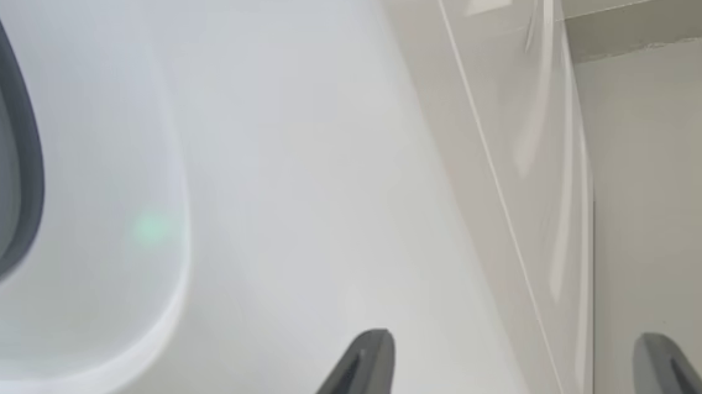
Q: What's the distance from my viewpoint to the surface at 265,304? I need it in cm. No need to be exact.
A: Estimated at 25 cm.
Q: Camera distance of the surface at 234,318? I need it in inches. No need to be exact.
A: Somewhere near 10 in.
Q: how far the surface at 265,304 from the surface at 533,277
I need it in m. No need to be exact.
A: Looks like 0.12 m.
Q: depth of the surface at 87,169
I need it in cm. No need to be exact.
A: The surface at 87,169 sits about 26 cm away.
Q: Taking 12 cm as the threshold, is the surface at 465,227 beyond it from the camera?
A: yes
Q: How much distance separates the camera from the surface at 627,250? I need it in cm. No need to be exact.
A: Looks like 56 cm.
